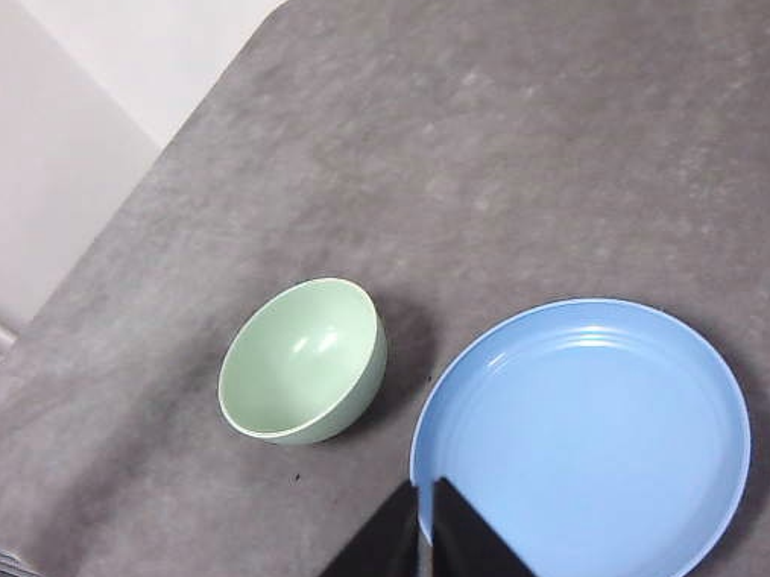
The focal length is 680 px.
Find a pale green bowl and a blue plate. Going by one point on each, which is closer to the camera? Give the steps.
Pale green bowl: at (304, 366), depth ≈ 54.8 cm
Blue plate: at (586, 424), depth ≈ 42.3 cm
Depths: 42.3 < 54.8
Answer: blue plate
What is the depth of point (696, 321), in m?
0.437
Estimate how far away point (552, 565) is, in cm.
38.6
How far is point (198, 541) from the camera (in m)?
0.506
